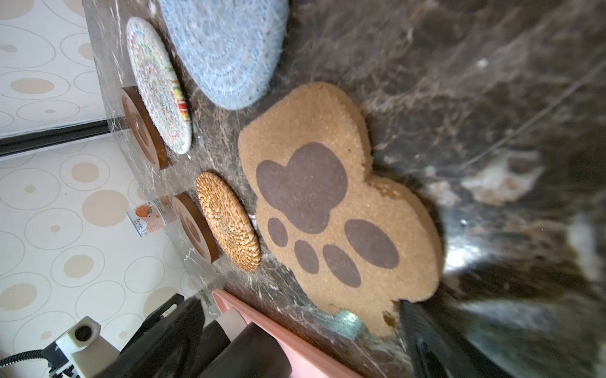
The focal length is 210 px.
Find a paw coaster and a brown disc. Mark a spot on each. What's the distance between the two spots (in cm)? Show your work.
Paw coaster: at (346, 226), depth: about 9.7 cm
Brown disc: at (226, 215), depth: about 20.3 cm
Offset across the image: about 9.4 cm
Depth offset = 20.3 - 9.7 = 10.6 cm
Distance = sqrt(offset across the image^2 + depth offset^2) = sqrt(9.4^2 + 10.6^2) = 14.2 cm
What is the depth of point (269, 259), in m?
0.187
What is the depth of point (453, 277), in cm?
7.7
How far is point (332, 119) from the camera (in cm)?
8.1
